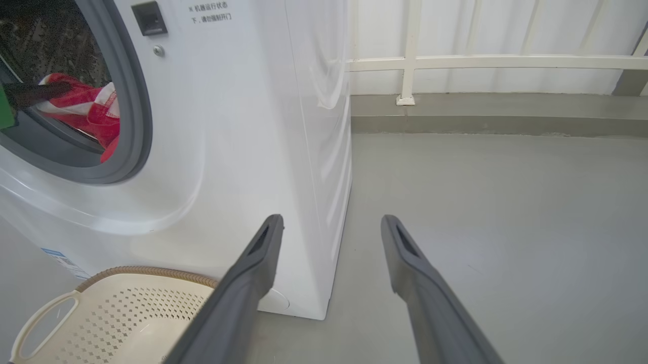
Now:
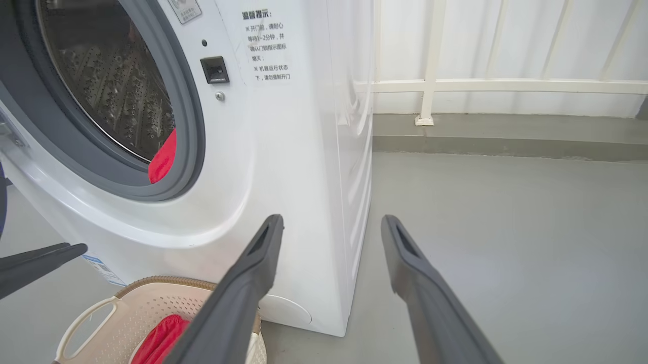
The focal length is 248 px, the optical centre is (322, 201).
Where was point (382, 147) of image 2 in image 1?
[363, 129]
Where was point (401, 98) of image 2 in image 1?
[381, 77]
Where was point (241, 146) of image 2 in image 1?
[191, 112]
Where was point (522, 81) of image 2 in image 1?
[502, 56]
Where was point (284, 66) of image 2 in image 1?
[223, 4]
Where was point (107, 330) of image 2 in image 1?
[70, 326]
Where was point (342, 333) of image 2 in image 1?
[322, 316]
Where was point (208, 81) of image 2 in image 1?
[143, 32]
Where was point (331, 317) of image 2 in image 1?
[309, 300]
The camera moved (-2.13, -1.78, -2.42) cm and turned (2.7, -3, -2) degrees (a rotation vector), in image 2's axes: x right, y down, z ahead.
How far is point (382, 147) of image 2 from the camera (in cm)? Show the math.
Same point in image 1: (363, 129)
Lens distortion: small
With the camera's turn undone = (363, 129) rotated by (-2.7, 3, 2) degrees = (378, 143)
Disparity in x = 378 - 382 = -4 px, too small to triangulate
Estimated depth ~ 106.5 cm
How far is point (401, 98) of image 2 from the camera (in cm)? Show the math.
Same point in image 1: (381, 77)
Lens distortion: small
With the camera's turn undone = (381, 77) rotated by (-2.7, 3, 2) degrees = (398, 92)
Disparity in y = 92 - 98 = -6 px, too small to triangulate
Estimated depth ~ 112.4 cm
